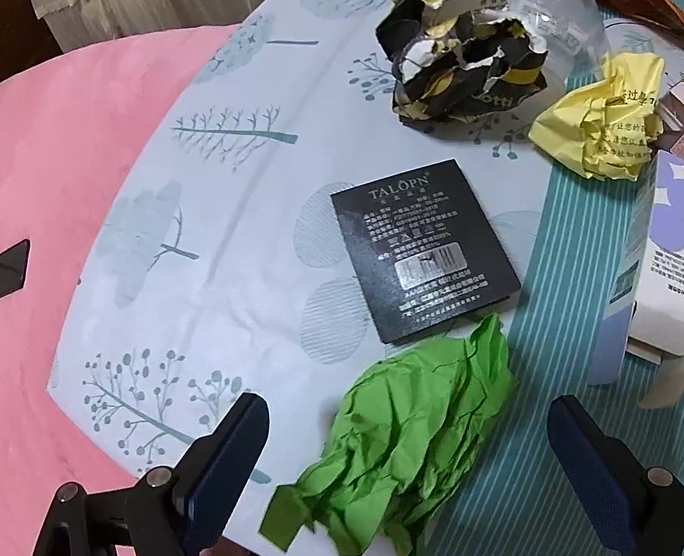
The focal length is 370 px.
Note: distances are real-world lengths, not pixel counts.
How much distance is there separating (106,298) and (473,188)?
213 mm

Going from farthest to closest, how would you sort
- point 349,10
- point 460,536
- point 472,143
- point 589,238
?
point 349,10
point 472,143
point 589,238
point 460,536

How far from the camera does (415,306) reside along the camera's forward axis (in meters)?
0.144

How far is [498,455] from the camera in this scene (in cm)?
12.7

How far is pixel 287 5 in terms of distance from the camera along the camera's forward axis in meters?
0.245

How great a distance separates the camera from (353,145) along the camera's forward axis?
183 mm

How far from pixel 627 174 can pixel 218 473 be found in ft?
0.619

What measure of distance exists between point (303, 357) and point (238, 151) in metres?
0.122

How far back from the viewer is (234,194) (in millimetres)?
189

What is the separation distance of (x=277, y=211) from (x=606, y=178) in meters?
0.170

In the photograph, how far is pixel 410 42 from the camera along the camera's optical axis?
13.5 centimetres

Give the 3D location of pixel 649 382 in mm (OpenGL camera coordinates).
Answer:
(136, -46, -119)

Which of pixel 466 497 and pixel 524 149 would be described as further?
pixel 524 149

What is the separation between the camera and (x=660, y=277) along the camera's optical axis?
0.323ft

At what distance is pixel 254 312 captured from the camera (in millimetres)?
167

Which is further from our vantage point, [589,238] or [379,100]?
[379,100]

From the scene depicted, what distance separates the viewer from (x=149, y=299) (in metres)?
0.183

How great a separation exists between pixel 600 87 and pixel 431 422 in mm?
157

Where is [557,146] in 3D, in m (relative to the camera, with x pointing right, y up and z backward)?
(0.096, 0.063, -0.142)

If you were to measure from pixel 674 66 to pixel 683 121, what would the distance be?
0.129 meters

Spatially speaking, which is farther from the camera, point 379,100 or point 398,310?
point 379,100

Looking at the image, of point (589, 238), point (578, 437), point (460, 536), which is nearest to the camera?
point (578, 437)

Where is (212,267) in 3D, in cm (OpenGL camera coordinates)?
(-6.6, 0.6, -17.9)
